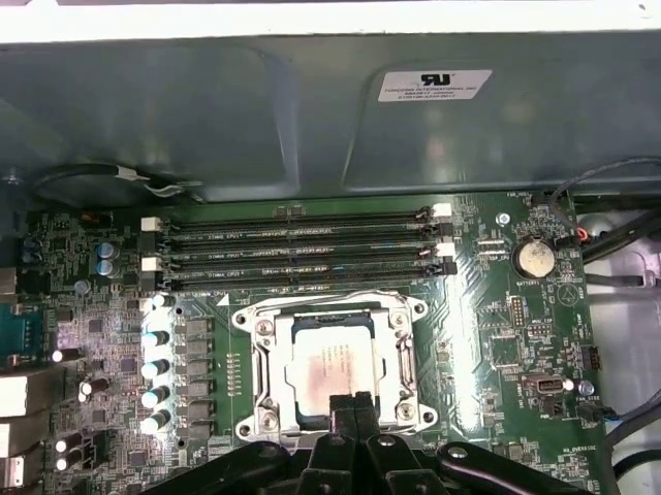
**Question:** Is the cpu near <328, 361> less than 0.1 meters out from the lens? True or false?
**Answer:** false

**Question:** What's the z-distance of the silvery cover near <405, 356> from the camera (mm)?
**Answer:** Around 210 millimeters.

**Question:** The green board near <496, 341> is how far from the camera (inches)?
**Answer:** It's roughly 8.6 inches from the lens.

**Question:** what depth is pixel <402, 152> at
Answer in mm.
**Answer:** About 171 millimeters.

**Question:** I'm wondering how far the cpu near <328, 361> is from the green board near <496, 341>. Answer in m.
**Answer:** ~0.091 meters

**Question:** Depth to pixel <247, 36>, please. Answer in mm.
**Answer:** That's 77 millimeters.

